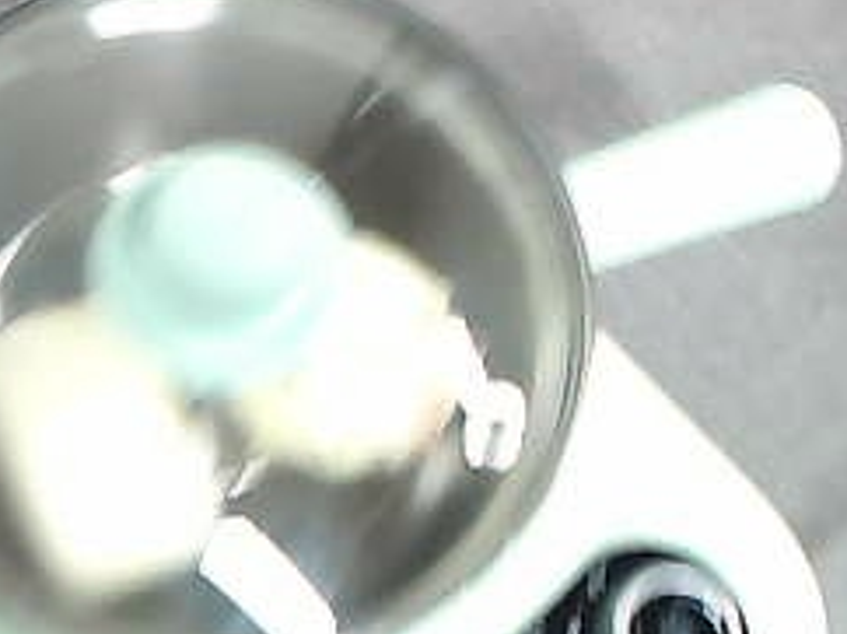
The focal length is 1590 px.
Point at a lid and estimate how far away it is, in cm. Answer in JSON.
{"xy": [201, 267], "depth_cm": 28.5}
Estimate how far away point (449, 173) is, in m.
0.34
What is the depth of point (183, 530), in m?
0.32
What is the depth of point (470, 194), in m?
0.34
